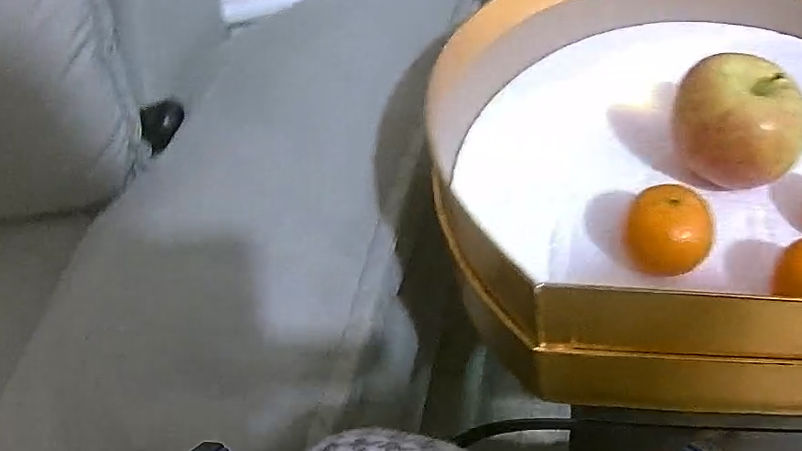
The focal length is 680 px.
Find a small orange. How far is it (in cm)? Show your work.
Pixel: (669, 222)
Opposite edges: (669, 184), (669, 275)
Size in pixels = 275 - 184 = 91 px
Physical size ≈ 4.5 cm
Distance from the camera = focal length × physical size / size in pixels = 680 × 4.5 / 91 = 33.6 cm
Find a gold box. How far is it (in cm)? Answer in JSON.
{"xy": [592, 346], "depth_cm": 28.2}
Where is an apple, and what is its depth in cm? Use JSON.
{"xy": [740, 119], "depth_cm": 32.4}
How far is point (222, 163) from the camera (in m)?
0.441
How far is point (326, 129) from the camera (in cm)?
43.5
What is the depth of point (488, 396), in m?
0.357
